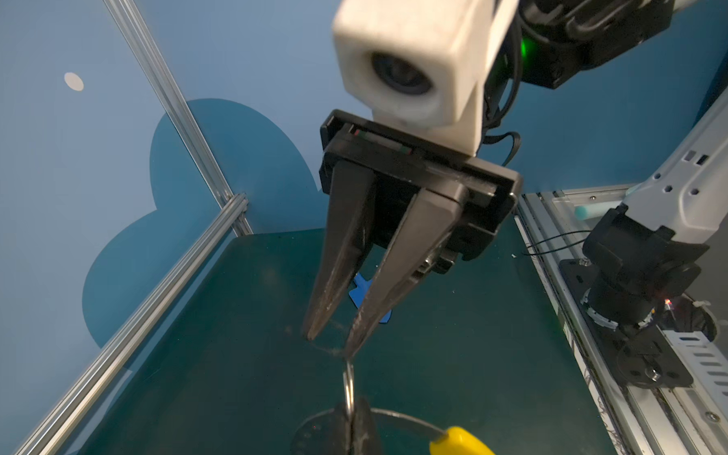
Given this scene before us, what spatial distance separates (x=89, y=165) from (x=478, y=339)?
0.67 m

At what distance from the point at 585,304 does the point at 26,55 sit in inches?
33.35

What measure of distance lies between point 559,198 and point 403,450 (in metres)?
0.55

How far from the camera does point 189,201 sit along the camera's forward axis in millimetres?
619

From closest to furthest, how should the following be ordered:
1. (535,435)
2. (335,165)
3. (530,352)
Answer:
(335,165)
(535,435)
(530,352)

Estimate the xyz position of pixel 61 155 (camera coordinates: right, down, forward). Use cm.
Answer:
(-46.0, -10.2, 40.3)

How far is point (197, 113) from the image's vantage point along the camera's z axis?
2.002 ft

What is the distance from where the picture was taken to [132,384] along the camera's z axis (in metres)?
0.44

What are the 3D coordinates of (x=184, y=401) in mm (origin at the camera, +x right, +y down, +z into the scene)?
(-287, 258, 396)

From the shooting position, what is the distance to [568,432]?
29.9cm

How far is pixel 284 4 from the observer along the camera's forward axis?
0.50 m

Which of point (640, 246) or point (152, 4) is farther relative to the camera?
point (152, 4)

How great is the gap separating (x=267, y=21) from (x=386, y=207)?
52.5 cm

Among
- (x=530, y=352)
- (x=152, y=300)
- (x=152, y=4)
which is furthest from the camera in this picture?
(x=152, y=4)

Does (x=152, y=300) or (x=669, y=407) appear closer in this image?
(x=669, y=407)

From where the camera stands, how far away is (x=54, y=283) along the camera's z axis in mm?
373

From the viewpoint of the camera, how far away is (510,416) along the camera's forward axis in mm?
318

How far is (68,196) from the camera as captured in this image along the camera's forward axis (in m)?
0.40

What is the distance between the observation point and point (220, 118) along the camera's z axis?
0.61 meters

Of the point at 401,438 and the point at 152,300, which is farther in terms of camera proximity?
the point at 152,300

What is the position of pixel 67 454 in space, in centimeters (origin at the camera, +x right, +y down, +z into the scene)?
(-43.8, 30.9, 34.5)

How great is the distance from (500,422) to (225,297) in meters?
0.53

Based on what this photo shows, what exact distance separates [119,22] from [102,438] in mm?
658
